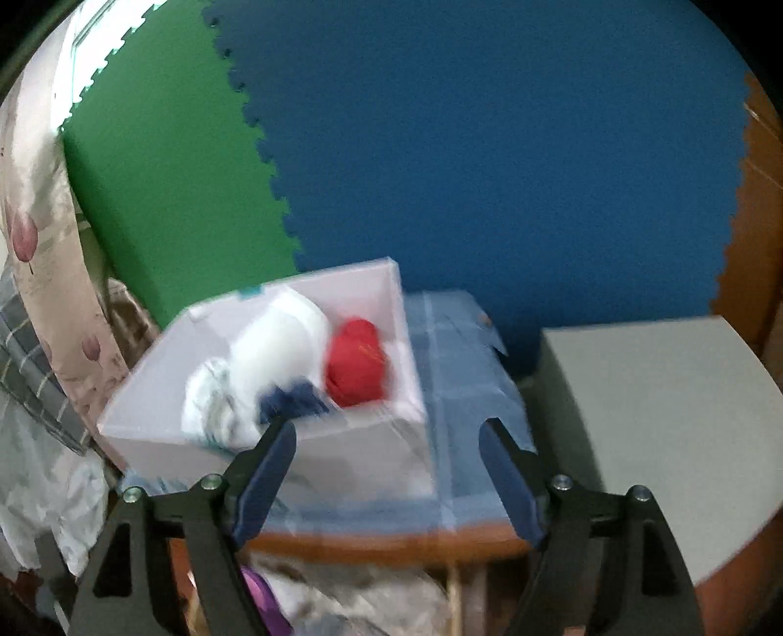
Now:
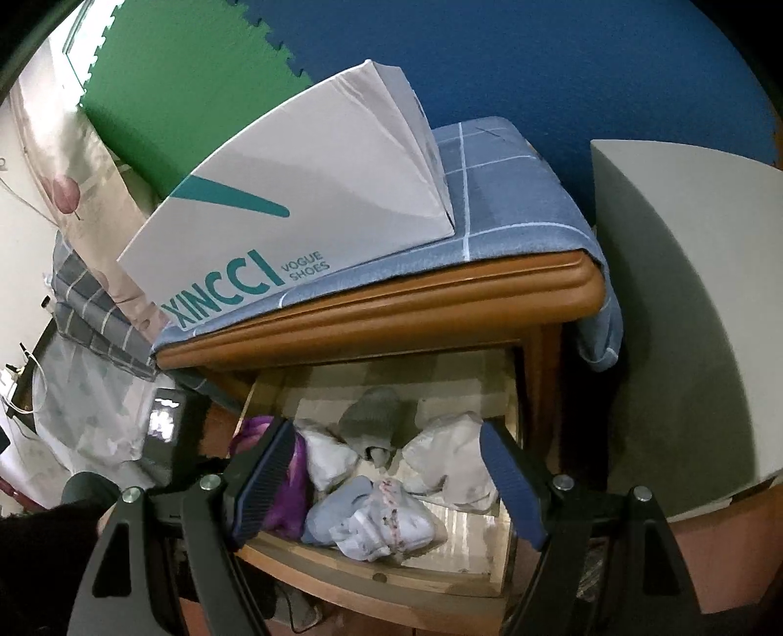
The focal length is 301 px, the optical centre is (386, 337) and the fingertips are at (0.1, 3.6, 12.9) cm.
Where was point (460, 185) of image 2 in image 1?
[436, 424]
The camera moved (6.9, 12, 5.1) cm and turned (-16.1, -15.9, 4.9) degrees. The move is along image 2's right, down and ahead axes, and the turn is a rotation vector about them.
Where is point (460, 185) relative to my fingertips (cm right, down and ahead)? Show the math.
In image 1: (436, 424)
Lens distortion: too large to triangulate
Depth ≈ 21.3 cm
Right of the camera ≈ 5.9 cm
Down from the camera ≈ -12.1 cm
From the fingertips = (right, down, depth) − fingertips = (5.9, -12.1, 21.3) − (0.1, 3.6, 12.9) = (5.8, -15.7, 8.4) cm
Between the fingers? no
